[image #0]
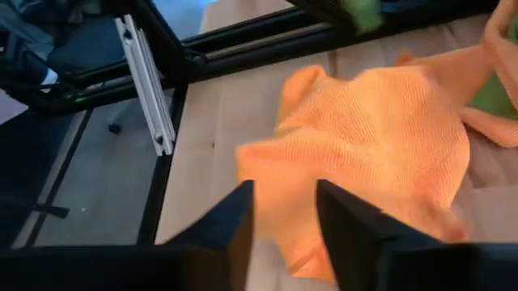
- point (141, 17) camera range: 28.1 cm
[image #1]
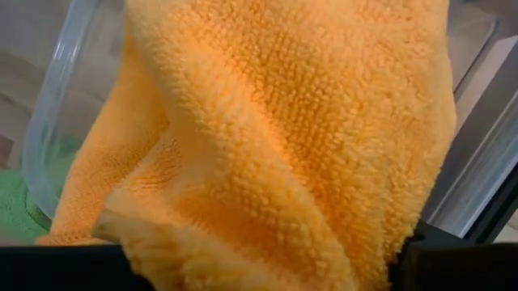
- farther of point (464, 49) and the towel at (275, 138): point (464, 49)
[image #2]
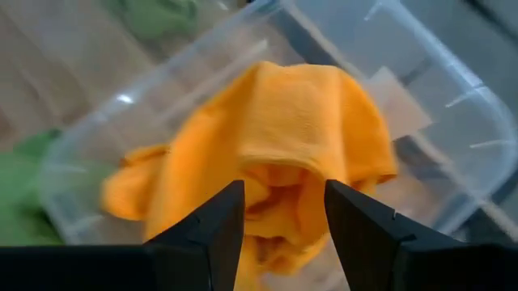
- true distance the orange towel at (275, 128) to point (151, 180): 9.4 cm
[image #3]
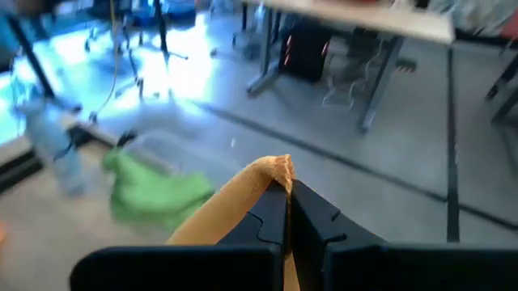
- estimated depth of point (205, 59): 326.1 cm
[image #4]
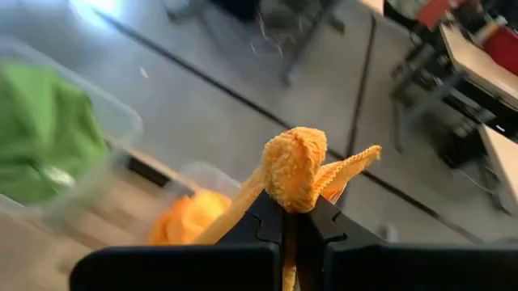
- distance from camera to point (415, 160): 249.8 cm
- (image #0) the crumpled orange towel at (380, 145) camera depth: 18.9 cm
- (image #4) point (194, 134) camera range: 167.6 cm
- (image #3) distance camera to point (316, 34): 271.0 cm
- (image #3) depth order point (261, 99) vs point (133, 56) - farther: point (133, 56)
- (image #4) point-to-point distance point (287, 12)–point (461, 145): 230.8 cm
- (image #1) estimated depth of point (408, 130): 6.7 cm
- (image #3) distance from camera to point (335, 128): 238.7 cm
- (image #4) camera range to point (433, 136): 288.7 cm
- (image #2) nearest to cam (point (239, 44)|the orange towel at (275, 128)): the orange towel at (275, 128)
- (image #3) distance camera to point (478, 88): 322.9 cm
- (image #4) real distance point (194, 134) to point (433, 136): 261.4 cm
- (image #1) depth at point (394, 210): 6.5 cm
